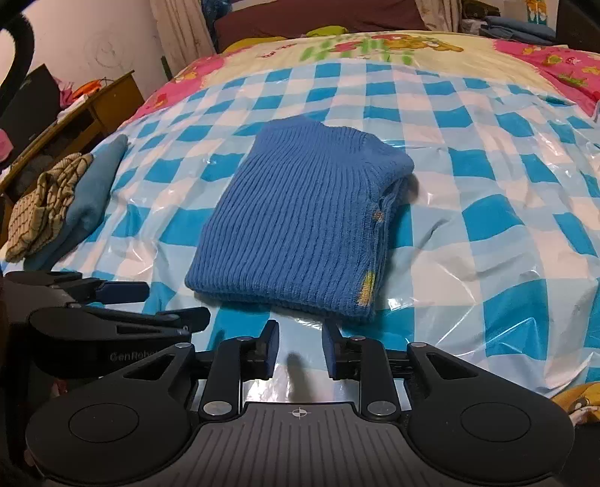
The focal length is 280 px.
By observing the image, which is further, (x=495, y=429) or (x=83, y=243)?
(x=83, y=243)

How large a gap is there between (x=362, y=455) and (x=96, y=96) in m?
1.69

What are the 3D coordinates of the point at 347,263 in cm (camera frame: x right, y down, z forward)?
(3.1, 0.3, 18.7)

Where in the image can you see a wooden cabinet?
[75,116]

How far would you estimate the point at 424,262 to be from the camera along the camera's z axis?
0.692ft

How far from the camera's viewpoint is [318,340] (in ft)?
0.63

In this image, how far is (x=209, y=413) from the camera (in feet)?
0.18

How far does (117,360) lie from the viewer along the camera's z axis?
103 mm

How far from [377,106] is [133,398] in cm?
46.1

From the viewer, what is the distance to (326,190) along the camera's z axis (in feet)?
0.75

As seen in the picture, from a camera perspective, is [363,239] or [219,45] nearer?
[363,239]

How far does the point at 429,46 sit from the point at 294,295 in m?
0.94

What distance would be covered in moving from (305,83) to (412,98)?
9.21 inches

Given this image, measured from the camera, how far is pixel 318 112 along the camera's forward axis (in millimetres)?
405

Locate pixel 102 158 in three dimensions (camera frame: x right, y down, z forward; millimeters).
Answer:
(-417, -211, 453)

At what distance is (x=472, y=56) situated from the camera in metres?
0.55

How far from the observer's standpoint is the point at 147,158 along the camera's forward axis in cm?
43.2

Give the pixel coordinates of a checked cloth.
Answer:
(49, 209)

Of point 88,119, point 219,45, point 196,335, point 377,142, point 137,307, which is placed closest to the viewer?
point 196,335
